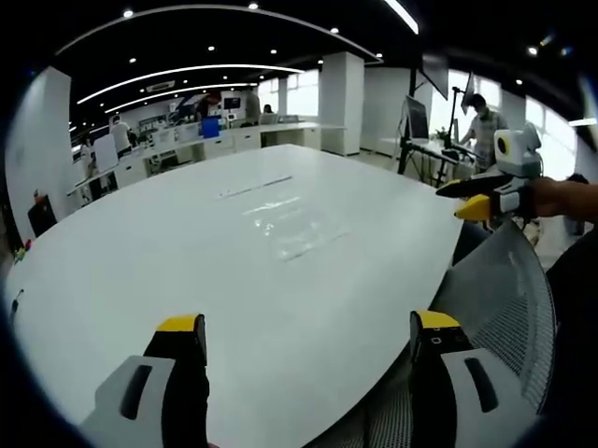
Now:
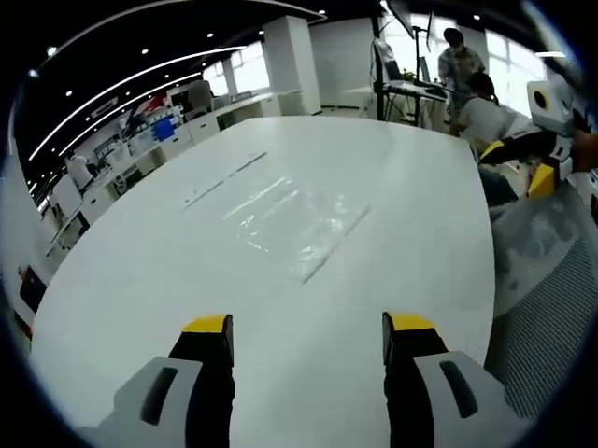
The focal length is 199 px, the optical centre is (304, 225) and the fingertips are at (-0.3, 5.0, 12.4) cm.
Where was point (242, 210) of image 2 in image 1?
[259, 212]
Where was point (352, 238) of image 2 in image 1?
[330, 248]
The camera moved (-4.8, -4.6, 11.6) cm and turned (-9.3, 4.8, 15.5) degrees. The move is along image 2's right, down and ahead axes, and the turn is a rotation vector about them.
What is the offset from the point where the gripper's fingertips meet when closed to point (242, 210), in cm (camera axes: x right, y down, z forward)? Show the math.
In image 1: (259, 212)
Lens distortion: small
Corrected for the turn = (259, 212) rotated by (9.3, -4.8, -15.5) degrees = (234, 194)
Shift in y = 194 - 210 = -16 px
Pixels from centre = 194 - 225 = -31 px
Depth = (focal length · move down - pixels from centre · move ahead) / shift = (199 · (-4.6) - (-31) · 11.6) / (-16) = (-915.4 - (-359.6)) / (-16) = -555.8 / (-16) = 34.7 cm
Right of the camera ≈ -11.2 cm
Down from the camera ≈ -2.7 cm
Offset = (right, down, depth) - fingertips = (-11.2, -2.7, 34.7) - (-0.3, 5.0, 12.4) = (-10.9, -7.7, 22.3) cm
Between the fingers? no
